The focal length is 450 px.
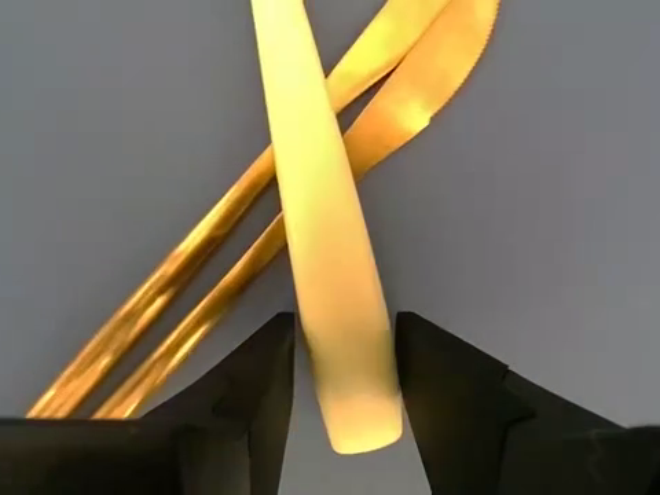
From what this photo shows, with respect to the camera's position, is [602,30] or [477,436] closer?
[477,436]

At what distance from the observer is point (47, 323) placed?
0.110m

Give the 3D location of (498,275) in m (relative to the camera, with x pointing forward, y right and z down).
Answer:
(0.120, 0.044, 0.007)

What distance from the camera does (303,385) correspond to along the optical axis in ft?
0.394

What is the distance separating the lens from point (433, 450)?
0.084m

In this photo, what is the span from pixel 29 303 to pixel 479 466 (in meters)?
0.109

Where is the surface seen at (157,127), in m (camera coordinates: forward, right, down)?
(0.104, -0.041, -0.029)

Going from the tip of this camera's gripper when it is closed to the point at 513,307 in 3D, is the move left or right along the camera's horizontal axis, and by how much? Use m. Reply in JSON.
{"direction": "right", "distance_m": 0.046}

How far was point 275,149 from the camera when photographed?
0.100m

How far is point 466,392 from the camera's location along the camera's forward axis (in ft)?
0.231

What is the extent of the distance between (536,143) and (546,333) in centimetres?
5.1

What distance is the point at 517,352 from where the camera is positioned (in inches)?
4.91

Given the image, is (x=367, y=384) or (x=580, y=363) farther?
(x=580, y=363)

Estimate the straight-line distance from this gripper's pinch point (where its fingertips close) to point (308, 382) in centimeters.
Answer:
2.1

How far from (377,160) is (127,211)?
6.3 centimetres

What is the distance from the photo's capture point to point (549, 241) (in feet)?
0.393

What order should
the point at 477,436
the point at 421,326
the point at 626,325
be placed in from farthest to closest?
the point at 626,325 → the point at 421,326 → the point at 477,436

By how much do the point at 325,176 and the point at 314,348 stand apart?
38mm

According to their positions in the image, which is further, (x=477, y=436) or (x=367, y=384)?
(x=367, y=384)

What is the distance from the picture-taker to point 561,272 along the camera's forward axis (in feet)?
0.399

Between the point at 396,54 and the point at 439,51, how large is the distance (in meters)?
0.010

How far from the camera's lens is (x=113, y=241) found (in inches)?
4.25

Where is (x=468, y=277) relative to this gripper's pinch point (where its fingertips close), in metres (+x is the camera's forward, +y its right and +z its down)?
(0.009, 0.033, -0.012)

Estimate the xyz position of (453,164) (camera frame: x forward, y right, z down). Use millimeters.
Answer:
(113, 30, -21)

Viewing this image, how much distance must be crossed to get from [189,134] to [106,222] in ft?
0.099

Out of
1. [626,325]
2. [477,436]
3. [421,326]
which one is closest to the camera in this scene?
[477,436]

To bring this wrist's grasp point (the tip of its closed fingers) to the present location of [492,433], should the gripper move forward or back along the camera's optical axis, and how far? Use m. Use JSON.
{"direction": "back", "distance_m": 0.046}
